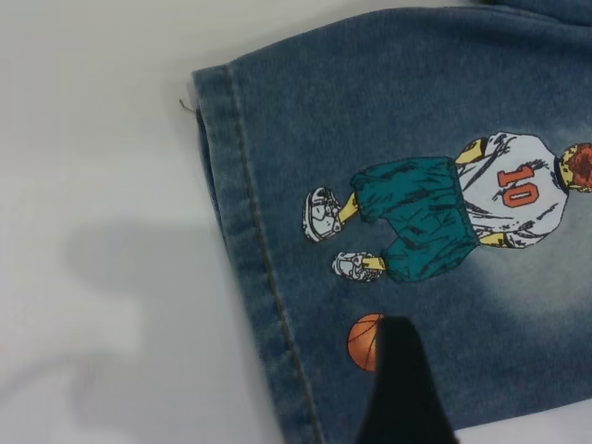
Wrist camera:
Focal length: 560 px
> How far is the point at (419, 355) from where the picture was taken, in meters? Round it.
0.11 meters
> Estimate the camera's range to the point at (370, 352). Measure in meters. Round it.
0.21 meters
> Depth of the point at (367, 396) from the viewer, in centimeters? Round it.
21 centimeters
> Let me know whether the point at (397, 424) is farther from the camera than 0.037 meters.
yes
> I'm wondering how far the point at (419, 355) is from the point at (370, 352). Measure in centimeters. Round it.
10 centimeters
